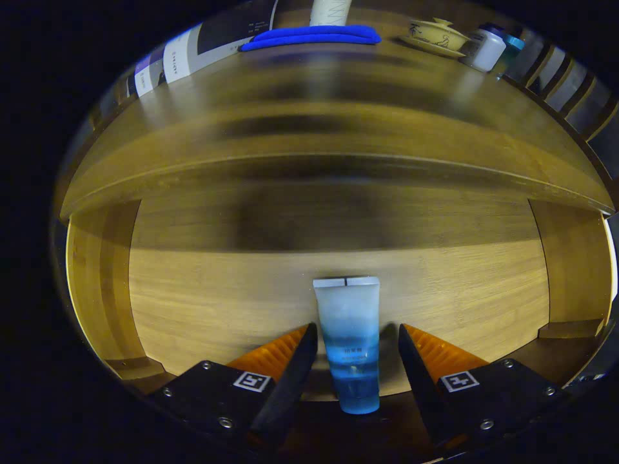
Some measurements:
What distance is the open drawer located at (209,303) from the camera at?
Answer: The open drawer located at (209,303) sits about 6.2in away.
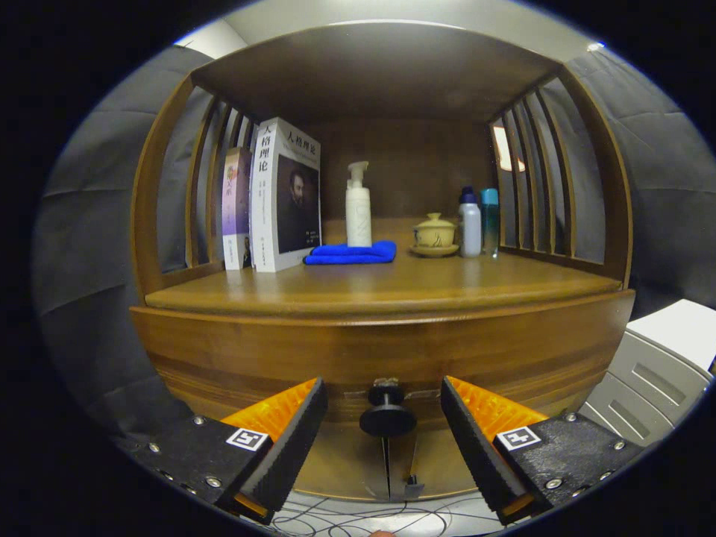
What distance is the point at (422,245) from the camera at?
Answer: The point at (422,245) sits about 15.5in away.
